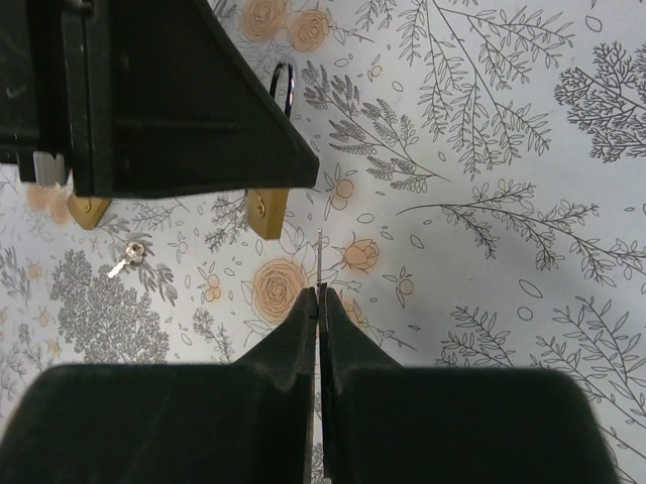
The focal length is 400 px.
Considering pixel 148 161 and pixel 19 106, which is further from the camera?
pixel 148 161

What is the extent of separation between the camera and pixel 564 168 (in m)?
0.174

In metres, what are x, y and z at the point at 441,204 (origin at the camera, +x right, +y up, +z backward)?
(0.059, 0.021, -0.197)

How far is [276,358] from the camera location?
82mm

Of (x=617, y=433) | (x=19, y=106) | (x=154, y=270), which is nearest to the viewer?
(x=19, y=106)

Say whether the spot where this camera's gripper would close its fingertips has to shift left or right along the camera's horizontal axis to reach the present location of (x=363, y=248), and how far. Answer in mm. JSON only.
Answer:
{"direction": "right", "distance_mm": 23}

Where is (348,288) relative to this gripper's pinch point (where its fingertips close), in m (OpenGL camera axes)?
(0.015, -0.004, -0.067)

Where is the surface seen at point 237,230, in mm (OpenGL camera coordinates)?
(-55, 10, -254)

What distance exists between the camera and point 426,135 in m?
0.203

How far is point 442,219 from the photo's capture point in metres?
0.196

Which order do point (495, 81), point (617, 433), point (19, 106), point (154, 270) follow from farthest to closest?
point (154, 270)
point (495, 81)
point (617, 433)
point (19, 106)

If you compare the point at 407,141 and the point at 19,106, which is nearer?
the point at 19,106

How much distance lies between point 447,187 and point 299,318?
0.121 meters

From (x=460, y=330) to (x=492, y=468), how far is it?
16.9cm

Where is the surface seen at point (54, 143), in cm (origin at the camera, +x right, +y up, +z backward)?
(-7.3, 2.8, -10.6)

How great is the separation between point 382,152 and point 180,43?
0.400 feet

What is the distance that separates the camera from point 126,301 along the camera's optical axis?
0.972ft

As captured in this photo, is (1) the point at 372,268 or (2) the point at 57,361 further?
(2) the point at 57,361

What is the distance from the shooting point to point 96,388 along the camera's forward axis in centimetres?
3.3

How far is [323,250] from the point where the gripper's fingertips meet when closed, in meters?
0.077

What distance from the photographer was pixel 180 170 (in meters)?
0.134

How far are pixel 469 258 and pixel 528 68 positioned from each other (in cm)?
9.3

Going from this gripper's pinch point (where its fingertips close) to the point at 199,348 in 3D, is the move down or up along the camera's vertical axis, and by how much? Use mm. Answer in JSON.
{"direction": "down", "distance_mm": 48}

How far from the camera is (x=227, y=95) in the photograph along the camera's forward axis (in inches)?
5.14

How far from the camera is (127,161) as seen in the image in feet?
0.399

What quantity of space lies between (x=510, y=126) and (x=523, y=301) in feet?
0.269

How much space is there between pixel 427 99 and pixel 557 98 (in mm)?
59
